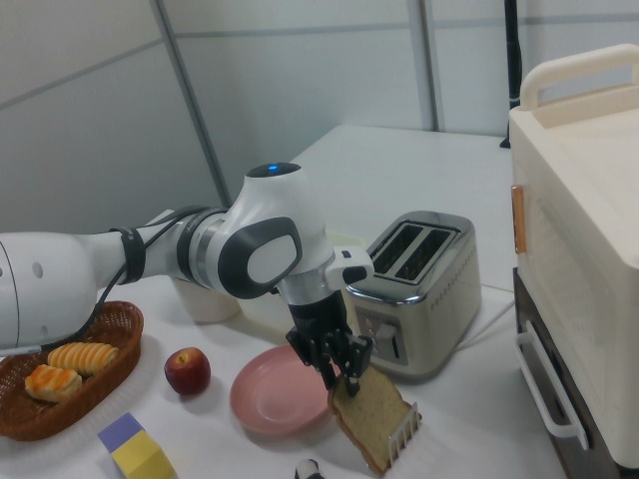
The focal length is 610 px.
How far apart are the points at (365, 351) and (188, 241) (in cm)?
28.2
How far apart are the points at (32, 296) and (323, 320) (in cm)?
38.1
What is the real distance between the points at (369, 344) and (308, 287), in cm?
12.8
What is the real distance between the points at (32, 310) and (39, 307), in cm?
0.6
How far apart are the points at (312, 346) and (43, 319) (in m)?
0.405
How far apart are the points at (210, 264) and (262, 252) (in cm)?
6.0
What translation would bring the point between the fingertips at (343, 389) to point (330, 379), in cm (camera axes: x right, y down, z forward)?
-1.9, -1.4, 0.5
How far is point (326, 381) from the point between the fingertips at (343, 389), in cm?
2.8
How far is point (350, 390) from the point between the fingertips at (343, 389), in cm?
3.0
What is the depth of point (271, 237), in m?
0.685
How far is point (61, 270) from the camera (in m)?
0.535
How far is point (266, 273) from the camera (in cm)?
68.9
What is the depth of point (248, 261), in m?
0.671
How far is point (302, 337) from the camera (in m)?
0.877
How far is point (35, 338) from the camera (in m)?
0.530
